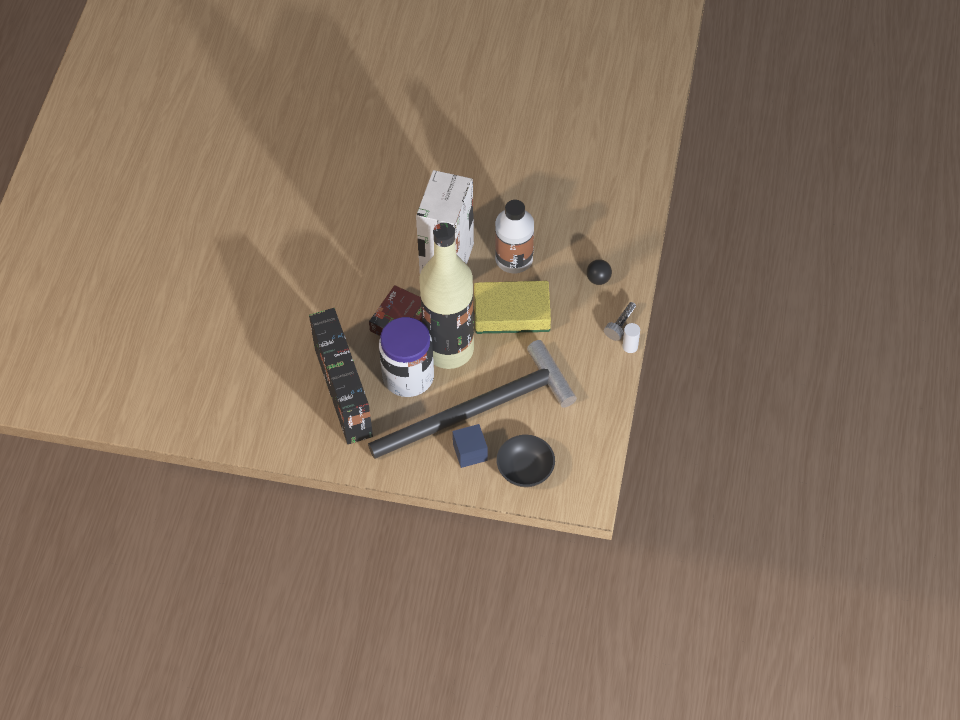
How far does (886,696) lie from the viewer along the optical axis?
3.17m

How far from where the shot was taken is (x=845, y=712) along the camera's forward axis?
10.362ft

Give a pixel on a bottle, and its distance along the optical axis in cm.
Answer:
(448, 301), 243.9 cm

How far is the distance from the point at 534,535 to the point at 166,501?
729 mm

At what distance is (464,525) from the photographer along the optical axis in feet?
11.04

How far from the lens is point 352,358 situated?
2.49 meters

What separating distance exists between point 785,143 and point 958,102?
1.380ft

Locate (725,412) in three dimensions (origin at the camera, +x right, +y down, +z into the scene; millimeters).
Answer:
(499, 107, 3493)

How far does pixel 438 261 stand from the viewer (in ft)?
7.87

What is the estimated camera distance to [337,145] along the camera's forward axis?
282.2 centimetres

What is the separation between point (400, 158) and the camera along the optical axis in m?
2.81

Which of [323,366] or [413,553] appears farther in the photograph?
[413,553]

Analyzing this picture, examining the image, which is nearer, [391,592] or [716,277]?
[391,592]

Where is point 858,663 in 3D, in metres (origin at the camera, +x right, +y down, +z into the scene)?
(0.706, 0.566, 3.208)

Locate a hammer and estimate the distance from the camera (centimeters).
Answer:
(483,402), 253.6 centimeters

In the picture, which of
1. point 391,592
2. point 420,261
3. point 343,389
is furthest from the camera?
point 391,592

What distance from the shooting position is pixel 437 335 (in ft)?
8.27

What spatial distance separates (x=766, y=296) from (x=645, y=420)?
40.5cm

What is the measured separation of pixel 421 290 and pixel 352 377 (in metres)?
0.16
